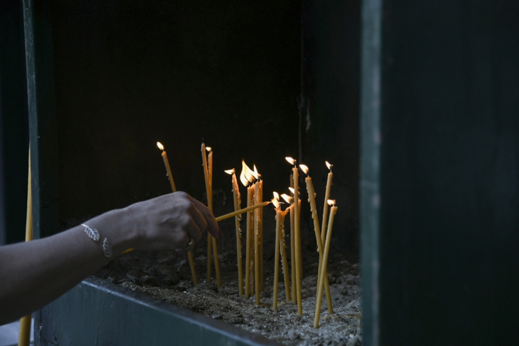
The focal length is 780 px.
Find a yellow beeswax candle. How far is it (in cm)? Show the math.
Location: (297, 233)
Edge pixels: (291, 157), (300, 315)
Span in pixels = √((300 - 291)² + (315 - 157)²) = 158 px
True span ≈ 21.2 cm
Depth = focal length · true span / span in pixels = 780 · 21.2 / 158 = 104.7 cm
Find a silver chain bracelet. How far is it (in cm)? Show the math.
Location: (96, 238)
Edge pixels: (83, 223), (111, 256)
Span in pixels = √((111 - 83)² + (256 - 223)²) = 43 px
True span ≈ 5.1 cm
Depth = focal length · true span / span in pixels = 780 · 5.1 / 43 = 92.5 cm
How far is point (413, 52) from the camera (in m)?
0.755
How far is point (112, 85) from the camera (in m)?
1.327
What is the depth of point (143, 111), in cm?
137.1
